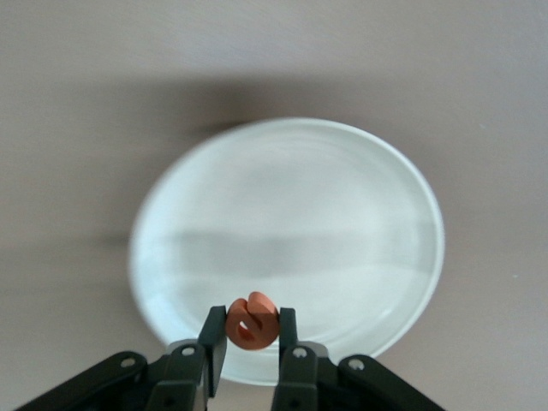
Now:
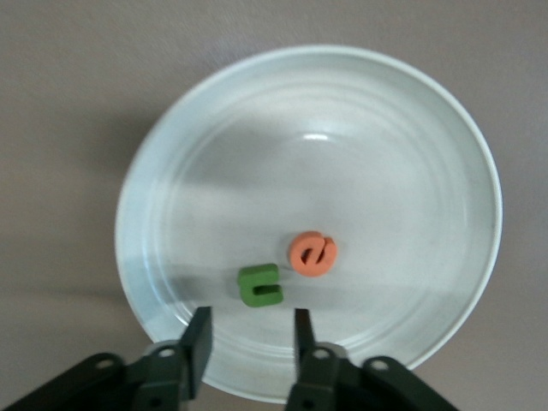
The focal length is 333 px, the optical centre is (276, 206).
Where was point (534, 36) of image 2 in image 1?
[445, 56]
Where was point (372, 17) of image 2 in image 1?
[298, 73]
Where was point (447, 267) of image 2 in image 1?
[407, 259]
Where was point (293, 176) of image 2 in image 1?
[261, 213]
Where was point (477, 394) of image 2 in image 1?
[460, 348]
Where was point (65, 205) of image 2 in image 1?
[89, 269]
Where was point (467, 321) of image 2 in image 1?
[438, 294]
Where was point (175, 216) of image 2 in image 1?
[175, 262]
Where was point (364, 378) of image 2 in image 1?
on the gripper
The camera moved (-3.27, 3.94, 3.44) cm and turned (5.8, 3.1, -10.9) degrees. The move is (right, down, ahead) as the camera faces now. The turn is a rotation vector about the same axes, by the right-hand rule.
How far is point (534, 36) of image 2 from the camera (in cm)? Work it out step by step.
Same point in image 1: (445, 56)
Lens distortion: small
With the camera's turn undone = (445, 56) rotated by (-5.8, -3.1, 10.9) degrees = (438, 128)
Parallax in x = 438 − 534 = -96 px
Pixels from centre = 438 − 276 = 162 px
Depth = (focal length × move right − pixels from centre × move ahead) / parallax = (333 × (-3.27) − 162 × 3.44) / (-96) = (-1088.91 − 557.28) / (-96) = -1646.19 / (-96) = 17.1 cm
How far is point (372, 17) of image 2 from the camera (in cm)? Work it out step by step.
Same point in image 1: (298, 73)
Lens distortion: small
With the camera's turn undone = (298, 73) rotated by (-5.8, -3.1, 10.9) degrees = (300, 115)
Parallax in y = 115 − 17 = 98 px
Pixels from centre = 115 − 206 = -91 px
Depth = (focal length × move down − pixels from centre × move ahead) / parallax = (333 × 3.94 − (-91) × 3.44) / 98 = (1312.02 − (-313.04)) / 98 = 1625.06 / 98 = 16.6 cm
